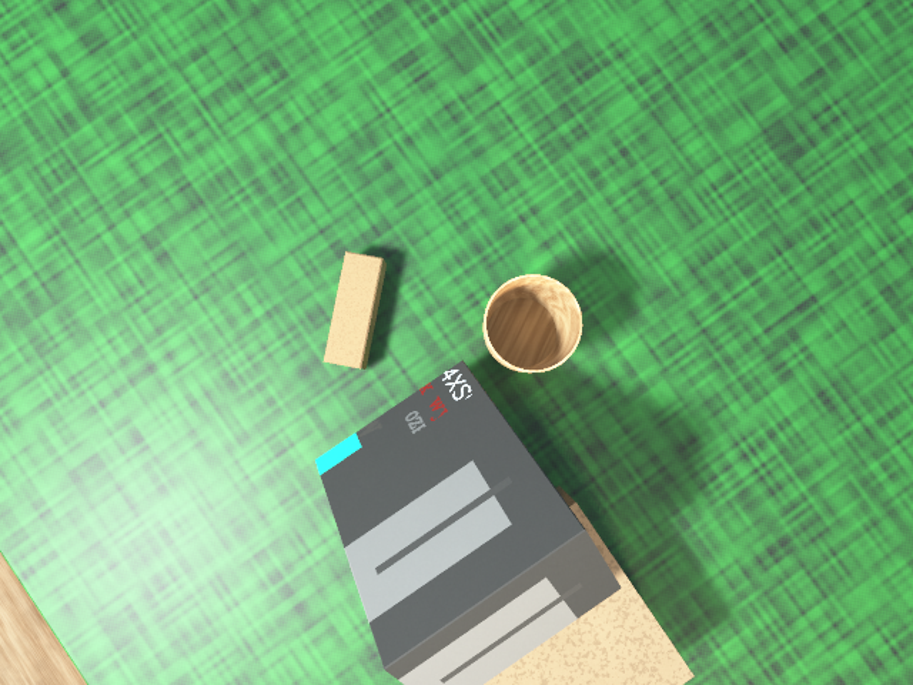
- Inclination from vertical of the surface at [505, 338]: 90 degrees
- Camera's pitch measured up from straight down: 4 degrees
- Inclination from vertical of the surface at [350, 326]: 90 degrees
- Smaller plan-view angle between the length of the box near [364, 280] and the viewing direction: 12 degrees
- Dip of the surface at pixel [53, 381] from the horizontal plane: 0 degrees
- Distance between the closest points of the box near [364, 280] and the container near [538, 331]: 5 cm
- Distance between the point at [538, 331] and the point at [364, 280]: 9 cm
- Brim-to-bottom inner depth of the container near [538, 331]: 5 cm
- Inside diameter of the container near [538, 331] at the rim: 4 cm
